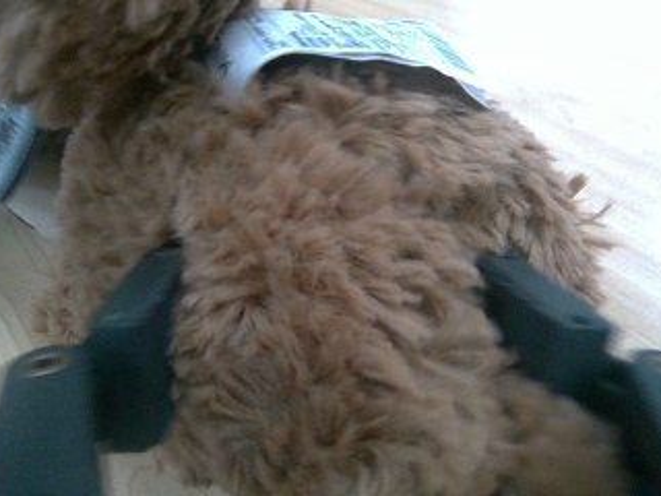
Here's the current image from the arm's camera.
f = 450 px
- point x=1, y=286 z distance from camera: 19.8 cm
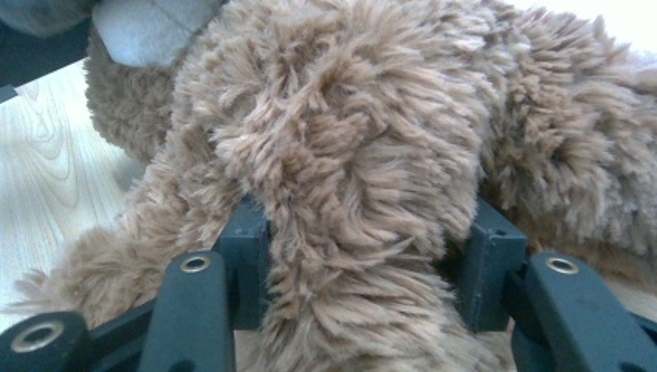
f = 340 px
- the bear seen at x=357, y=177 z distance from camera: 7.6 cm
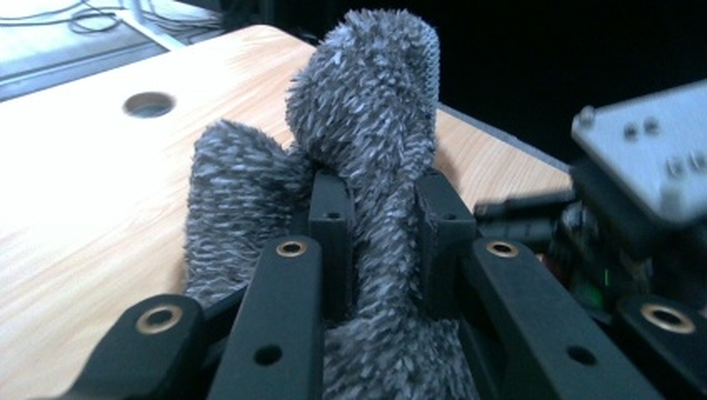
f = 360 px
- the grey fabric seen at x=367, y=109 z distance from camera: 10.1 cm
